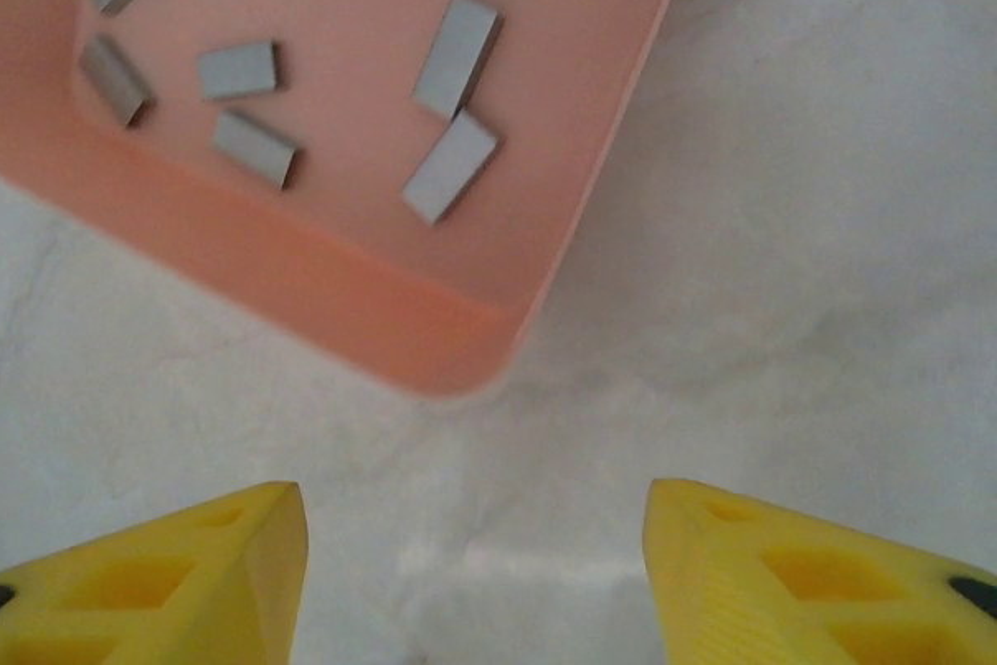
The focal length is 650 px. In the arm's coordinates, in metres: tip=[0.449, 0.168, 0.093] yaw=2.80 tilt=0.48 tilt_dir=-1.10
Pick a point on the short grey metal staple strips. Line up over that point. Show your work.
Short grey metal staple strips: pixel (453, 167)
Where the gripper would land: (575, 371)
Offset right in the image ≈ -0.029 m
Offset up in the image ≈ 0.051 m
Image right, in the arm's axes = (cos(yaw), sin(yaw)) = (cos(2.80), sin(2.80)) = (-0.942, 0.335)
Image up, in the arm's axes = (-sin(yaw), cos(yaw)) = (-0.335, -0.942)
Move = offset right · image right + offset up · image up = -0.029 · (-0.942, 0.335) + 0.051 · (-0.335, -0.942) = (0.010, -0.058) m
New position = tip + move = (0.449, 0.168) + (0.010, -0.058) = (0.459, 0.110) m
Length of the move = √(0.010² + (-0.058)²) = 0.059 m
Lined up to begin with (within 0.02 m)? 0.059 ≥ 0.02, so no
